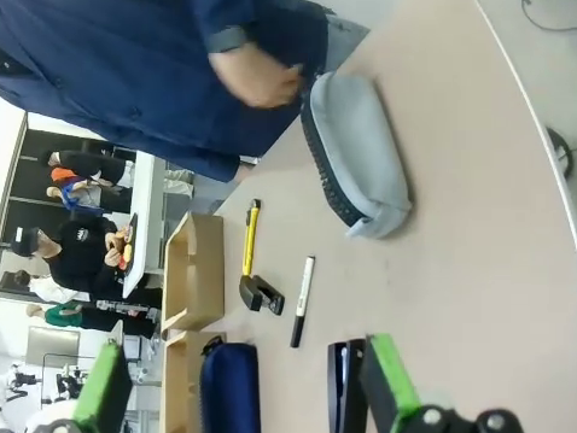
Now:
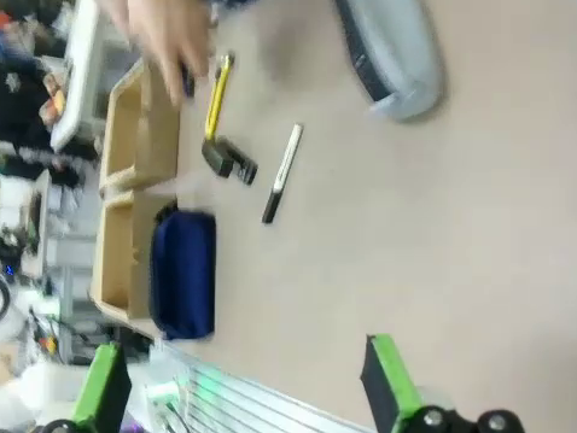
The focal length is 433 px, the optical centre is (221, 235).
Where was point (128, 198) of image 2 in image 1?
[182, 337]
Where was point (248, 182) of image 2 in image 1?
[278, 313]
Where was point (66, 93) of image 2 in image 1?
[133, 246]
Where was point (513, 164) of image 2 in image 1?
[474, 253]
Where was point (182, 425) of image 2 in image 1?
out of view
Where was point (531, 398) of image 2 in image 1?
out of view
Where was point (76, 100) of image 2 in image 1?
[141, 251]
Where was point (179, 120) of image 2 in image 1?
[224, 264]
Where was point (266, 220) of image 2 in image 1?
[294, 344]
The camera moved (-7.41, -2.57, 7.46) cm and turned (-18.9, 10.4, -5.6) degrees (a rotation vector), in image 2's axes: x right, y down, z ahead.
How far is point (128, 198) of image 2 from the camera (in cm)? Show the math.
Match in image 1: (182, 337)
Lens distortion: small
Corrected for the turn = (182, 337) rotated by (18.9, -10.4, 5.6) degrees = (99, 185)
Shift in x = 99 - 128 = -29 px
Pixels from centre = 99 - 221 = -122 px
Depth = (focal length · move right - pixels from centre · move ahead) / shift = (433 · (-7.41) - (-122) · 7.46) / (-29) = (-3208.53 - (-910.12)) / (-29) = -2298.41 / (-29) = 79.3 cm
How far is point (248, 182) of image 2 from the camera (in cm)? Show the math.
Match in image 1: (278, 313)
Lens distortion: small
Corrected for the turn = (278, 313) rotated by (18.9, -10.4, 5.6) degrees = (198, 170)
Shift in x = 198 - 248 = -50 px
Pixels from centre = 198 - 221 = -23 px
Depth = (focal length · move right - pixels from centre · move ahead) / shift = (433 · (-7.41) - (-23) · 7.46) / (-50) = (-3208.53 - (-171.58)) / (-50) = -3036.95 / (-50) = 60.7 cm
